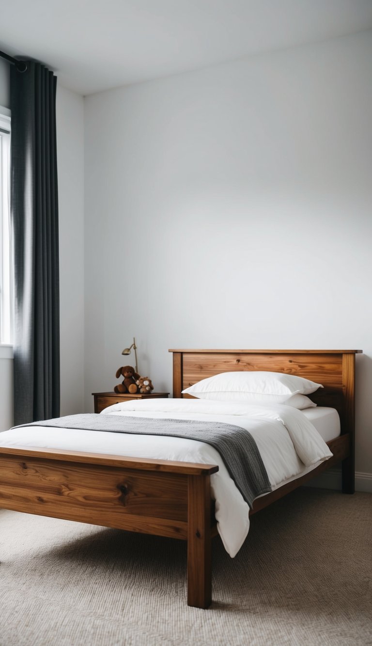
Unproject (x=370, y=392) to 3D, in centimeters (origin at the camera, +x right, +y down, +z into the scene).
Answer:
(114, 43, 349)

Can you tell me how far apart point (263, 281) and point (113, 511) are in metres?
2.16

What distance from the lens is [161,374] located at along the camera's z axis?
4191 millimetres

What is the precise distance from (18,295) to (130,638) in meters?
2.53

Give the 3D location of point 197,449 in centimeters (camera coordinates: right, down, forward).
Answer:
(4, 45, 201)

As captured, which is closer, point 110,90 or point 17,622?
point 17,622

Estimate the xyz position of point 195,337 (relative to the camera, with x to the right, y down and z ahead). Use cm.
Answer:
(7, 11, 407)

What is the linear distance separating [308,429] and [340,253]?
1323 mm

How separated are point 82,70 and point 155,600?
3603 mm

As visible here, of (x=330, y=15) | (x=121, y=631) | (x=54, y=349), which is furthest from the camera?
(x=54, y=349)

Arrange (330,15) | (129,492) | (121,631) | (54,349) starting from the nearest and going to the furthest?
1. (121,631)
2. (129,492)
3. (330,15)
4. (54,349)

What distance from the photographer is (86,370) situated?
450 cm

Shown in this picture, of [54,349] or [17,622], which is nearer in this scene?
[17,622]

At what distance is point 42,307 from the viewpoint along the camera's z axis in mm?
3818

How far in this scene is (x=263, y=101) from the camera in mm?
3863

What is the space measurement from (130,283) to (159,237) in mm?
425

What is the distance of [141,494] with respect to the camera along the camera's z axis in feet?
6.59

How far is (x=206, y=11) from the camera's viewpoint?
10.9ft

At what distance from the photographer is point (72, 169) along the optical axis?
444 cm

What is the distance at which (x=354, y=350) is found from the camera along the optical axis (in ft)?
11.3

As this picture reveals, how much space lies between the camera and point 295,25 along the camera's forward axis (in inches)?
137

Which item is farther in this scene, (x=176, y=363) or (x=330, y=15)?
(x=176, y=363)

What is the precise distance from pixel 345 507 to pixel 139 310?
2049 millimetres
